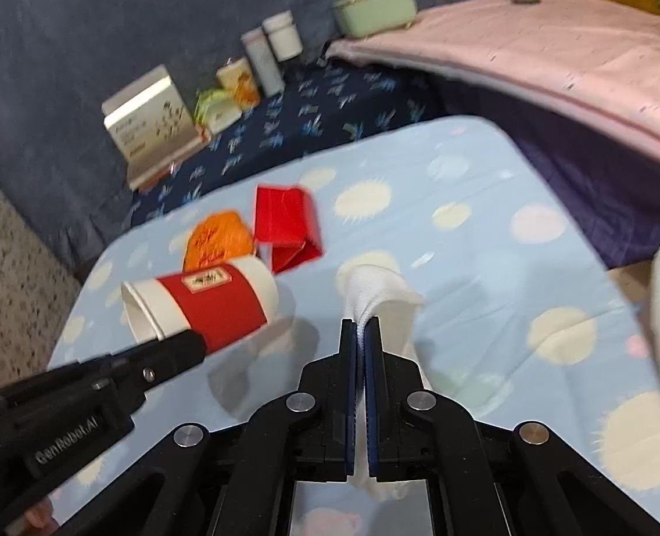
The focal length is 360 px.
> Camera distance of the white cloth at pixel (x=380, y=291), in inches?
5 inches.
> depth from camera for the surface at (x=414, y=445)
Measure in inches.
3 inches.
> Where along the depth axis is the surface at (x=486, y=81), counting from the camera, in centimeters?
43 centimeters.
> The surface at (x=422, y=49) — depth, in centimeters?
55 centimeters.
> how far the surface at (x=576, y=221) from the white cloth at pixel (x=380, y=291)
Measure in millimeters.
670 millimeters.
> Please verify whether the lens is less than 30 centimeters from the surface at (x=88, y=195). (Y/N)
N.
